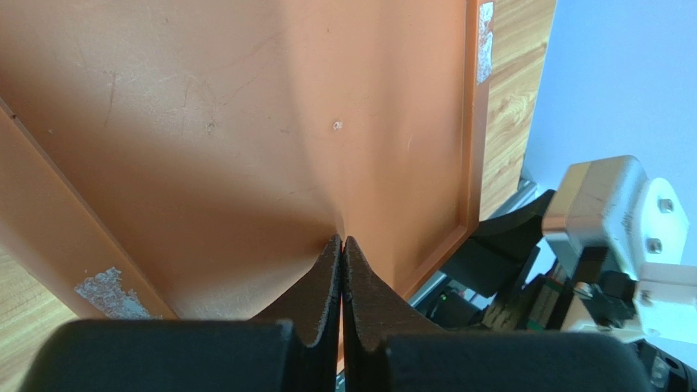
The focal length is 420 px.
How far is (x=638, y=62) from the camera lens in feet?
1.800

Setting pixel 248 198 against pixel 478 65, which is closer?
pixel 248 198

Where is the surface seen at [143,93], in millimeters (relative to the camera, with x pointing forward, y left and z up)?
(82, 41, 21)

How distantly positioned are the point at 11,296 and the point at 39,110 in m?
0.204

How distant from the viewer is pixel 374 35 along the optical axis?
0.122 metres

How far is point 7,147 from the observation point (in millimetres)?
67

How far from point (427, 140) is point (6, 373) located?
264mm

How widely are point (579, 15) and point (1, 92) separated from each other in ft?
2.175

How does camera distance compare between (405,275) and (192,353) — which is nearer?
(192,353)

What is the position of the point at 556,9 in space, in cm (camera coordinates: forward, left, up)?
(57.9, -29.0, 26.0)

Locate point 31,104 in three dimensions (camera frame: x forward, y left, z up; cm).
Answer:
(7.0, 5.4, 1.6)

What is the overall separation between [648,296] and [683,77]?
53.7 cm

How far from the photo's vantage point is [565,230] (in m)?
0.146

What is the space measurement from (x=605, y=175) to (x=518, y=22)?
1.288ft

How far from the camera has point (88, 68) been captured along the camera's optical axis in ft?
0.242

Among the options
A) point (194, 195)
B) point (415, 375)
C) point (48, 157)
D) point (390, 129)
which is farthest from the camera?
point (390, 129)

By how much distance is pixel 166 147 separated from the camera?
90 millimetres

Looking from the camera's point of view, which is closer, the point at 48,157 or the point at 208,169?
the point at 48,157

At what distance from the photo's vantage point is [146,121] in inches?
3.35

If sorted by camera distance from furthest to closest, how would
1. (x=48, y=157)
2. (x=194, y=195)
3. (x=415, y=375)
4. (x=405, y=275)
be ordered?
1. (x=405, y=275)
2. (x=194, y=195)
3. (x=48, y=157)
4. (x=415, y=375)

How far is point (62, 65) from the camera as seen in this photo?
7.1 centimetres

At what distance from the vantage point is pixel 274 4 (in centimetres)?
9.5

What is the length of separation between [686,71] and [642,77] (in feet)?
0.151
